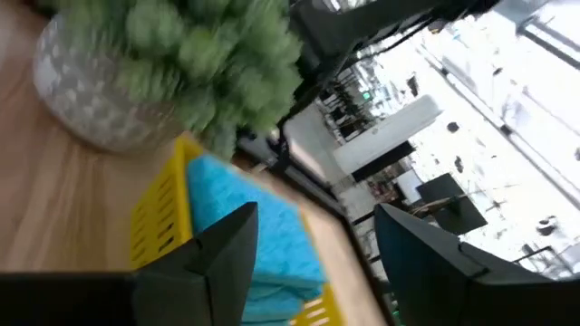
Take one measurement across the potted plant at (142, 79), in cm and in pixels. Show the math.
Real size ≈ 13.9 cm
Edge pixels: (34, 79), (299, 79)
Apparent size = 299 - 34 = 265 px
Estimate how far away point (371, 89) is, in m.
4.590
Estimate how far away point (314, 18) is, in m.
0.277
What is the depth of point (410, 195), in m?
3.193
